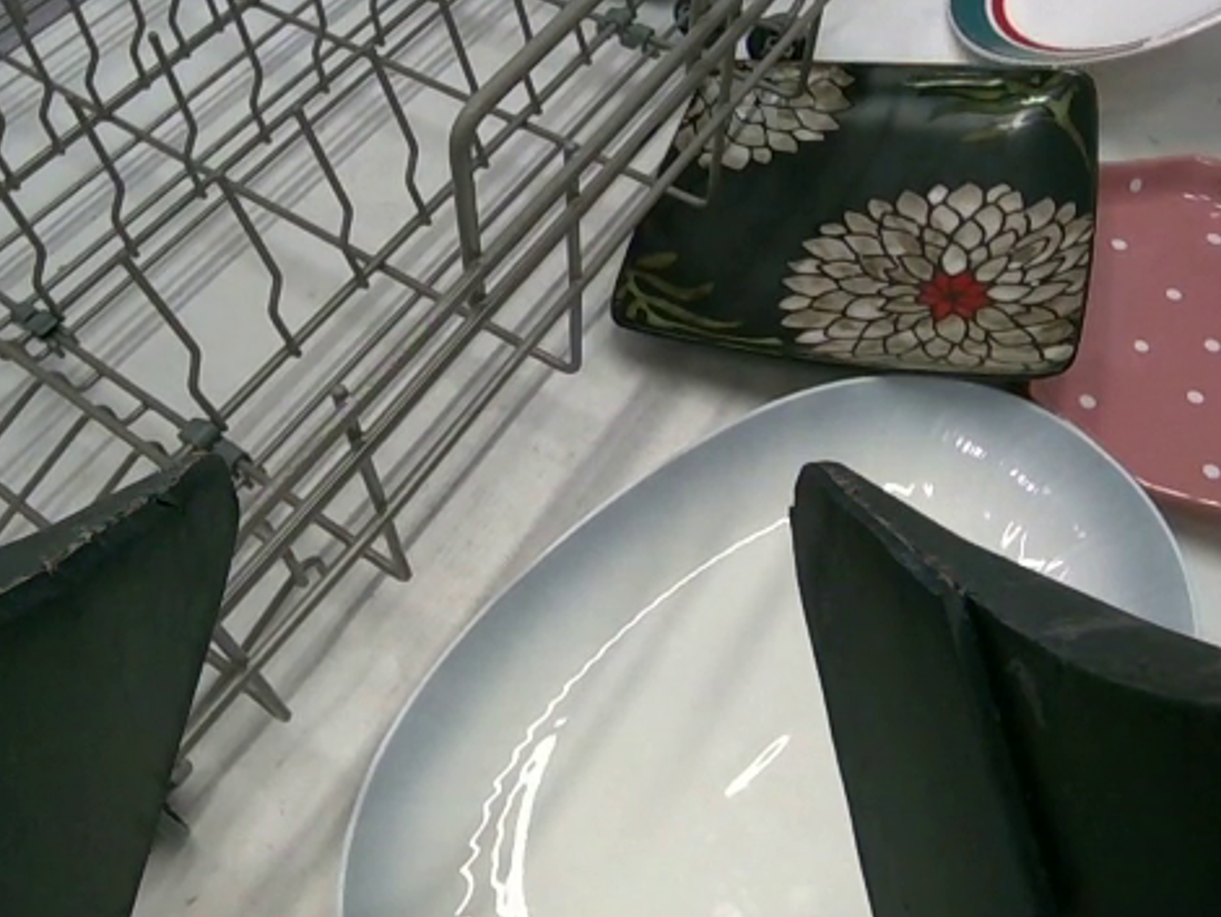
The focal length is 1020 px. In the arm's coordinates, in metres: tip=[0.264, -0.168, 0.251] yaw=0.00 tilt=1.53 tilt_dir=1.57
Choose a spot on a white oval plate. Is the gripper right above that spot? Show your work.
White oval plate: at (601, 798)
Going straight down, the gripper lands at: (573, 845)
Offset right in the picture ≈ 0.010 m
Offset up in the picture ≈ 0.015 m
Picture right, in the arm's axes = (cos(yaw), sin(yaw)) = (cos(0.00), sin(0.00)) = (1.000, 0.000)
Picture up, in the arm's axes = (-sin(yaw), cos(yaw)) = (0.000, 1.000)
Move = offset right × picture right + offset up × picture up = 0.010 × (1.000, 0.000) + 0.015 × (0.000, 1.000) = (0.010, 0.015) m
Goal = tip + move = (0.264, -0.168) + (0.010, 0.015) = (0.274, -0.153) m
Length of the move = √(0.010² + 0.015²) = 0.018 m
Lined up (within 0.02 m)? 0.018 < 0.02, so yes
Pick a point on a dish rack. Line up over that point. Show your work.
Dish rack: at (232, 144)
Going straight down, the gripper lands at: (573, 845)
Offset right in the picture ≈ -0.176 m
Offset up in the picture ≈ 0.343 m
Picture right, in the arm's axes = (cos(yaw), sin(yaw)) = (cos(0.00), sin(0.00)) = (1.000, 0.000)
Picture up, in the arm's axes = (-sin(yaw), cos(yaw)) = (0.000, 1.000)
Move = offset right × picture right + offset up × picture up = -0.176 × (1.000, 0.000) + 0.343 × (0.000, 1.000) = (-0.176, 0.343) m
Goal = tip + move = (0.264, -0.168) + (-0.176, 0.343) = (0.088, 0.175) m
Length of the move = √((-0.176)² + 0.343²) = 0.386 m
Lined up before moving (within 0.02 m)? 0.386 ≥ 0.02, so no
